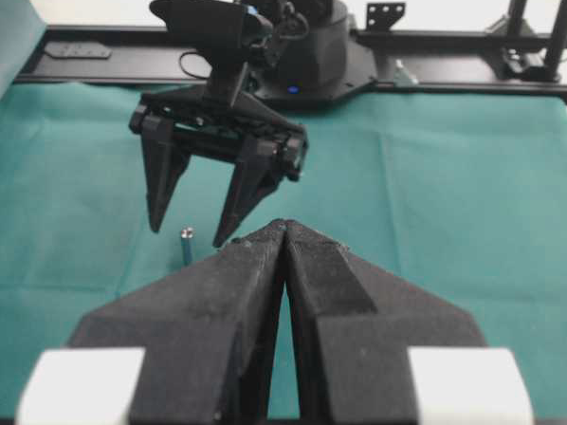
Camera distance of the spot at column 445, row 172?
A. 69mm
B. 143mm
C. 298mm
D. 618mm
D.
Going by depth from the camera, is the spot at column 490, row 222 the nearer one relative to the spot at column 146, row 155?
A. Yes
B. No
B.
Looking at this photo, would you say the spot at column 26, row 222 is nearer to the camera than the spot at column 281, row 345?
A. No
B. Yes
A.
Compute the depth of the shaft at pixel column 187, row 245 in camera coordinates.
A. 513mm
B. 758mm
A.
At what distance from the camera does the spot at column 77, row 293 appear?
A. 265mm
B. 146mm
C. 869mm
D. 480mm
D.
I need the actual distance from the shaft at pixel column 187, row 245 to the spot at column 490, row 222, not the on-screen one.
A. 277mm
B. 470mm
A.
